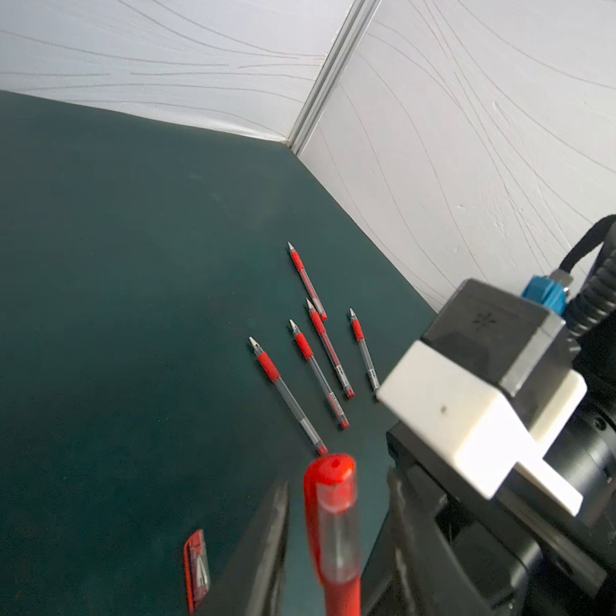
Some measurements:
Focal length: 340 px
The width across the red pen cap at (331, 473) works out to 13 mm.
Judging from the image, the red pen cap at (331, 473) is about 33 mm long.
